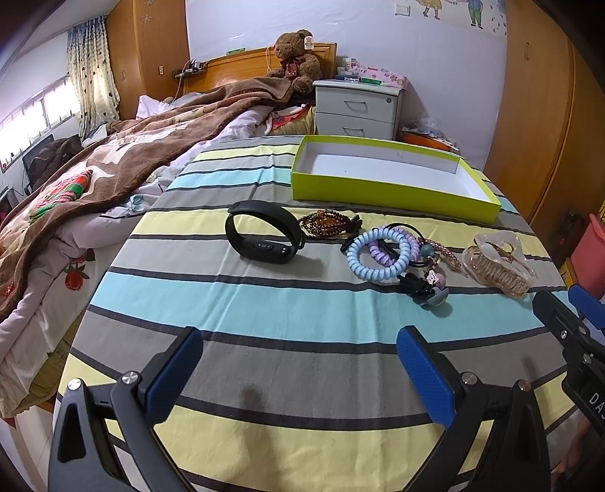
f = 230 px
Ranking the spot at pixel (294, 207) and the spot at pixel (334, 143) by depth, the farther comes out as the spot at pixel (334, 143).
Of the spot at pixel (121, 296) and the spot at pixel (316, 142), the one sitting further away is the spot at pixel (316, 142).
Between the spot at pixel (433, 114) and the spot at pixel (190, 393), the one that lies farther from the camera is the spot at pixel (433, 114).
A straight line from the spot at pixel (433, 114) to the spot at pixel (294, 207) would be 1.39 metres long.
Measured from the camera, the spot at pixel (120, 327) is 0.15 metres away.
